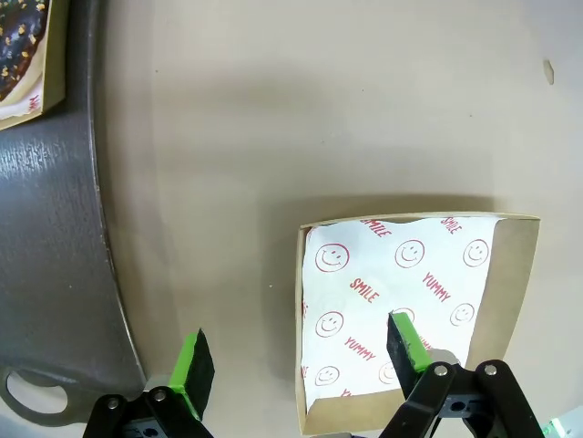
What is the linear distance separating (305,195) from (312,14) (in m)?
0.09

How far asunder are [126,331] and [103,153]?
11.3 cm

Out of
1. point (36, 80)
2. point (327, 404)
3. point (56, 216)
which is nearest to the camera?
point (36, 80)

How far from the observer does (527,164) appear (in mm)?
162

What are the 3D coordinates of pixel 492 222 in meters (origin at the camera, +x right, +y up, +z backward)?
(0.121, 0.001, -0.172)

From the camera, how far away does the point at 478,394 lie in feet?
0.28

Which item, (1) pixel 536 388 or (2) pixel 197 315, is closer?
(2) pixel 197 315

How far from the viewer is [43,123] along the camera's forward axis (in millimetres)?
145

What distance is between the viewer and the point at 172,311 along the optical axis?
18.7cm

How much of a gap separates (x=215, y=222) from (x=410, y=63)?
0.13m

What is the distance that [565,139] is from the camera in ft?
0.51

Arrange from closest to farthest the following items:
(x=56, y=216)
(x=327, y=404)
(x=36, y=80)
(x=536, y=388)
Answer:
(x=36, y=80) → (x=56, y=216) → (x=327, y=404) → (x=536, y=388)

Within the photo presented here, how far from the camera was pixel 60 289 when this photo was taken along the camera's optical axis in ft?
0.59

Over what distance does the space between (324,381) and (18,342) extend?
0.25m

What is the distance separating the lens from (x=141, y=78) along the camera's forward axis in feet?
0.48

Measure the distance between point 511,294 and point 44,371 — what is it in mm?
361

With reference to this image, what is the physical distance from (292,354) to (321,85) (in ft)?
0.52

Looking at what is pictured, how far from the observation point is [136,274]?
17.9 cm

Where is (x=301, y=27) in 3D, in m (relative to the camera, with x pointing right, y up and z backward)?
(0.005, 0.095, -0.141)

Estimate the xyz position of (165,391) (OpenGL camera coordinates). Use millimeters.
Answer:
(-39, -52, -88)

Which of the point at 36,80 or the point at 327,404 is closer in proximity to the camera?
the point at 36,80

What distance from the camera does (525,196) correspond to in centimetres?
16.8

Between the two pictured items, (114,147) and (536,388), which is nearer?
(114,147)
